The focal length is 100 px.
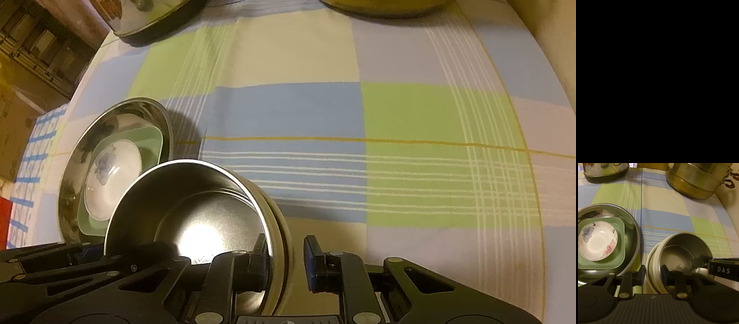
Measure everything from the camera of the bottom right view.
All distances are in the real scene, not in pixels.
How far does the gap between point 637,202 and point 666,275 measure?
0.27 metres

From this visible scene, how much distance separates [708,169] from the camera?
24.0 centimetres

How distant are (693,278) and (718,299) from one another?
3.7 cm

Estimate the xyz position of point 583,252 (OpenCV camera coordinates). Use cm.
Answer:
(-16.8, 2.1, 17.6)

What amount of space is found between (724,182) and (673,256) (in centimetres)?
41.9

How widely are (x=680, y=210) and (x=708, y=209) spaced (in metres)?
0.16

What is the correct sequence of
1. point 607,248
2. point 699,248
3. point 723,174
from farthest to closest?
point 723,174, point 607,248, point 699,248

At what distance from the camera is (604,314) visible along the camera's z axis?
0.124 ft

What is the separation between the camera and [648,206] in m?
0.30

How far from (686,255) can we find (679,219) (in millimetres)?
150

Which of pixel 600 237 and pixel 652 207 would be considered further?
pixel 652 207

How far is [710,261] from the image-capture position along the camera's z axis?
130 millimetres

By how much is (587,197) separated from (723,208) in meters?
0.65

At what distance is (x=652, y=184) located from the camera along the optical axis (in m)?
0.36

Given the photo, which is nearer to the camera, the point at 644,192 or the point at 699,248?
the point at 699,248

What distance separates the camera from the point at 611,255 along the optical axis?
0.20 m

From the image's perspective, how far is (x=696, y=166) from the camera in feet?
0.82

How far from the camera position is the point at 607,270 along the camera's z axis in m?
0.18

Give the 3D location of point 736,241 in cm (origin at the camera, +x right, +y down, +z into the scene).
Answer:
(37.2, -1.0, 35.7)

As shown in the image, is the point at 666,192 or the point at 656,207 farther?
the point at 666,192

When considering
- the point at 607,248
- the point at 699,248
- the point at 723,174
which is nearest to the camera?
the point at 699,248

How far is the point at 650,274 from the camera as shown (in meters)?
0.13

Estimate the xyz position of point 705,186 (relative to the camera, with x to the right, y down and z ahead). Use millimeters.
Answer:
(189, -221, 311)
